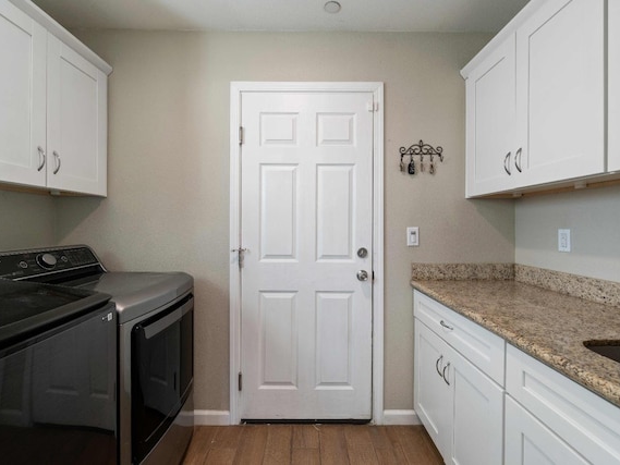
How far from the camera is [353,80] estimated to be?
1927 millimetres

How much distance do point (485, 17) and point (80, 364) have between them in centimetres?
258

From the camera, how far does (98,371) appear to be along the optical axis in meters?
0.96

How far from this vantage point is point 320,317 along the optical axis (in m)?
1.92

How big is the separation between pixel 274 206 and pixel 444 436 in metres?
1.53

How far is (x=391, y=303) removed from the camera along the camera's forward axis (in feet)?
6.38

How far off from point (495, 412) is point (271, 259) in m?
1.32

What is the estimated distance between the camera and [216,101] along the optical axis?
192cm

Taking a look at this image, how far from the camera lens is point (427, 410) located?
1.71 metres

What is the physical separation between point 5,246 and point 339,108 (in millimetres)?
2035

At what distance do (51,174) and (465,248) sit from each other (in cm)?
238

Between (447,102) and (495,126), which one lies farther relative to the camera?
(447,102)

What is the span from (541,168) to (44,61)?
2.35 meters

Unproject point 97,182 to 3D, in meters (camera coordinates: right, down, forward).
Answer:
(-1.29, -0.30, 1.82)

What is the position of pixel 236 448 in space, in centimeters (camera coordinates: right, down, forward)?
(-42, 123, 171)

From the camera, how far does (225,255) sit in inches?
75.8

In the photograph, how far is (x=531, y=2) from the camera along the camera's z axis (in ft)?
4.26

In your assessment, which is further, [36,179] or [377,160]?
[377,160]

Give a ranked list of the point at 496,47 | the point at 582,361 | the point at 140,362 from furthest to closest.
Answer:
the point at 496,47 → the point at 140,362 → the point at 582,361

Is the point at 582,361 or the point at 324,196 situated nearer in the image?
the point at 582,361

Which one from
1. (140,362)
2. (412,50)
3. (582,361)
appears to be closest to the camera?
(582,361)

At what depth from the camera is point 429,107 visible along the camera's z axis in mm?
1947

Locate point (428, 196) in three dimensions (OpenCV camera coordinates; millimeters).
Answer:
(766, -233, 1956)
